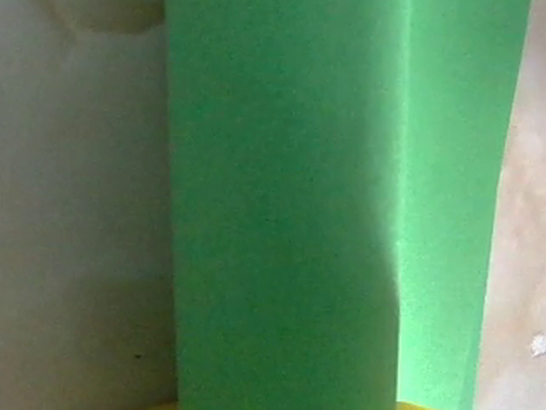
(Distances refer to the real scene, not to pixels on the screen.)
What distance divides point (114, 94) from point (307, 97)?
0.03 m

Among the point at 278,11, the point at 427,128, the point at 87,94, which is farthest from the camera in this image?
the point at 427,128

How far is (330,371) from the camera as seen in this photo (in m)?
0.06

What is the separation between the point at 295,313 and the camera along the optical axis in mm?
59

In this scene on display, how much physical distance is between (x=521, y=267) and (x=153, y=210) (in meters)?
0.09

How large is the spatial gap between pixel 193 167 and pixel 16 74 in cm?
2.5

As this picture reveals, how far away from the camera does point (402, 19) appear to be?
0.197 ft

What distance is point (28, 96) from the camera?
0.231ft

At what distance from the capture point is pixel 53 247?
76 mm

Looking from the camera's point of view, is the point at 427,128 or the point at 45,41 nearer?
the point at 45,41

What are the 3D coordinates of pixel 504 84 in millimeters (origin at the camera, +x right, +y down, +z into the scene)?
(43, -22, 123)

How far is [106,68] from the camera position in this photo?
0.07 metres

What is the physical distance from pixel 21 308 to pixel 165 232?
1.9cm

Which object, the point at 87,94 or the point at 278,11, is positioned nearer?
the point at 278,11

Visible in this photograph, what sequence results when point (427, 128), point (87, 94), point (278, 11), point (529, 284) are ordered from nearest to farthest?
point (278, 11), point (87, 94), point (427, 128), point (529, 284)

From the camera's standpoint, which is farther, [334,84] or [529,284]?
[529,284]

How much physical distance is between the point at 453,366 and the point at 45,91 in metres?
0.09

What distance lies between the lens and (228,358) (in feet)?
0.20

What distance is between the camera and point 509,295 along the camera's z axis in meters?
0.14

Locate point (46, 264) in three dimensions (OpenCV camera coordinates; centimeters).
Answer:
(-2.5, 0.7, 7.6)

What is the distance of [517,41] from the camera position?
124 mm

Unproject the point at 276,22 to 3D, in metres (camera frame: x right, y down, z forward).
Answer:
(0.000, -0.015, 0.055)

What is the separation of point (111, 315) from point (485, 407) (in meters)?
0.10
